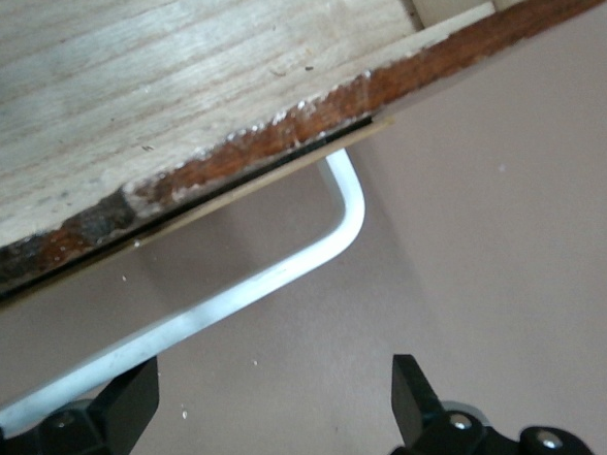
### Give the depth of the spot at pixel (x=493, y=124) relative to the camera. Measure in mm. Return JSON.
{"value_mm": 317}

### From where the camera stands, is the spot at pixel (x=235, y=275) or the handle at (x=277, y=272) closer? Return JSON.
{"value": "handle at (x=277, y=272)"}

### Which is closest to the camera between the spot at pixel (x=536, y=386) and the spot at pixel (x=237, y=314)? Return JSON.
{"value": "spot at pixel (x=237, y=314)"}

### Let me know the depth of the spot at pixel (x=378, y=250). Measure in mm. Return JSON.
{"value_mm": 294}

